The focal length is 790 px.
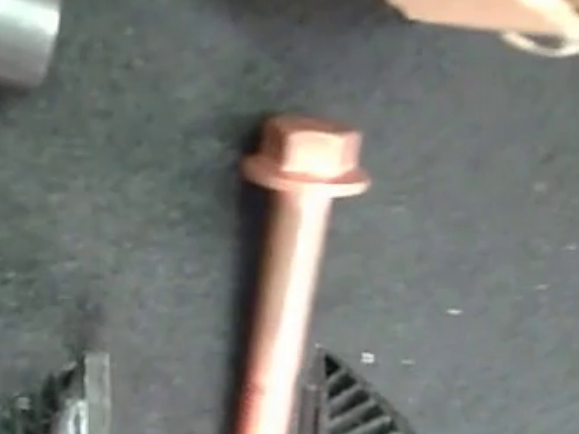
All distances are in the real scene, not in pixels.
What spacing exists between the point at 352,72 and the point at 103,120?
0.148 ft

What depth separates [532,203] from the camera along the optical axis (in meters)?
0.166

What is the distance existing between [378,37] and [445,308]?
0.180ft

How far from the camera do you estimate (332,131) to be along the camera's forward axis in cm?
13.2

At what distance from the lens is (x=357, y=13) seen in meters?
0.139

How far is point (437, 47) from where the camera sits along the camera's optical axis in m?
0.148

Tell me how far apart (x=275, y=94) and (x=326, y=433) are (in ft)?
0.189

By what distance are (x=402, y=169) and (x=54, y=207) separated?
0.212 ft

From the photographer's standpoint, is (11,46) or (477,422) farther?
(477,422)

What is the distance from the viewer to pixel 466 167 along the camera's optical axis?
15.6 centimetres

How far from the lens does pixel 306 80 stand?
136 mm

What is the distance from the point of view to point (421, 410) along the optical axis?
0.541ft

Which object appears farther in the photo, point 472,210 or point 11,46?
point 472,210

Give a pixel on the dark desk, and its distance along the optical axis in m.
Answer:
[534, 391], 0.178 m

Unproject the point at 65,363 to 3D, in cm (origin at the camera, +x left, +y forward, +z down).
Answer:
(3.7, 12.5, 2.4)

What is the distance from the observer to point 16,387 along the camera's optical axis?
0.122 metres

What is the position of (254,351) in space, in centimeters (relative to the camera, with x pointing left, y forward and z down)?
(0.6, 14.1, 2.4)
